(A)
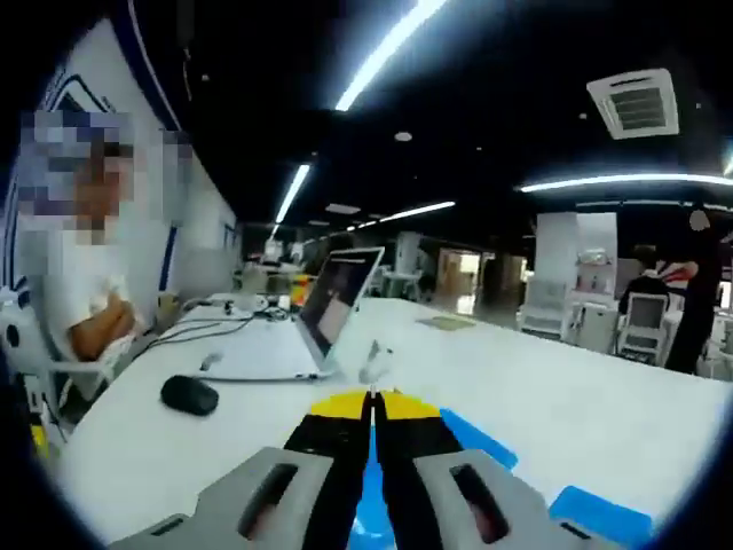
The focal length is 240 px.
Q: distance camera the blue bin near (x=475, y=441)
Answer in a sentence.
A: The blue bin near (x=475, y=441) lies at roughly 190 millimetres from the camera.
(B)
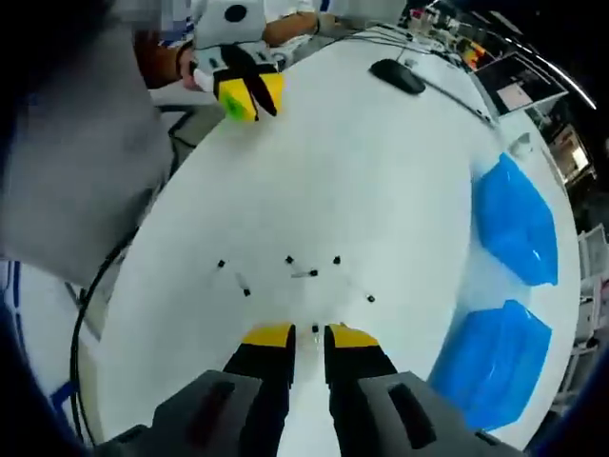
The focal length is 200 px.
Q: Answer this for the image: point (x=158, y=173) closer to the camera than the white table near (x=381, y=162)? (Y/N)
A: N.
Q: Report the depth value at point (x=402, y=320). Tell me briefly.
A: Point (x=402, y=320) has a depth from the camera of 133 millimetres.
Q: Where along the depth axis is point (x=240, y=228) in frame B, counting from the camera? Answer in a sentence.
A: The distance between the lens and point (x=240, y=228) in frame B is 152 millimetres.
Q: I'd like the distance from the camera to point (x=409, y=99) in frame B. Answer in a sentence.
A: Point (x=409, y=99) in frame B lies at roughly 236 millimetres from the camera.
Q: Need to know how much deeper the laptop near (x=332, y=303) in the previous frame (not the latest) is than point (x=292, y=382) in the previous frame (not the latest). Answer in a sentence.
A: The front-to-back separation from point (x=292, y=382) in the previous frame (not the latest) back to the laptop near (x=332, y=303) in the previous frame (not the latest) is 131 millimetres.
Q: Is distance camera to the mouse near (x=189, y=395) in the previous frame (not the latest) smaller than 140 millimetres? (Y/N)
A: N.
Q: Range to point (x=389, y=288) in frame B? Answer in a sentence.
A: The z-distance from the camera to point (x=389, y=288) in frame B is 142 millimetres.
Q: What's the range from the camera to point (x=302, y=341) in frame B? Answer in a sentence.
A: The camera sees point (x=302, y=341) in frame B at a depth of 126 millimetres.
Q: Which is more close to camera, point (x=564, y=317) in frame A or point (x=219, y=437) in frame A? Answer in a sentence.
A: Of point (x=564, y=317) in frame A and point (x=219, y=437) in frame A, the camera is closer to point (x=219, y=437) in frame A.
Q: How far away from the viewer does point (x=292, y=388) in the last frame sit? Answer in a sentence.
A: The distance from the camera to point (x=292, y=388) in the last frame comes out to 112 millimetres.
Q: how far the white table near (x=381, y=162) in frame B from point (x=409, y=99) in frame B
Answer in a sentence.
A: The direct distance between the white table near (x=381, y=162) in frame B and point (x=409, y=99) in frame B works out to 170 millimetres.
